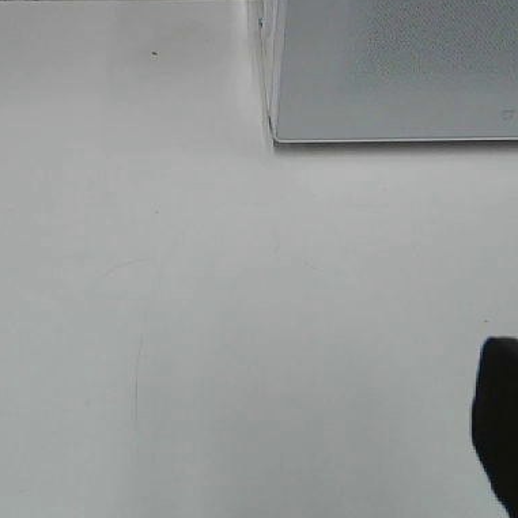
How far must I push the gripper forward so the fingertips line up with the microwave at 392,46?
=> About 0.387 metres.
Estimate how far the microwave at 392,46 sits to the left or right of the gripper tips.
=> Right by 0.131 metres.
Hand frame: the microwave at 392,46's up/down offset from the tool axis?
=> Up by 0.037 metres.
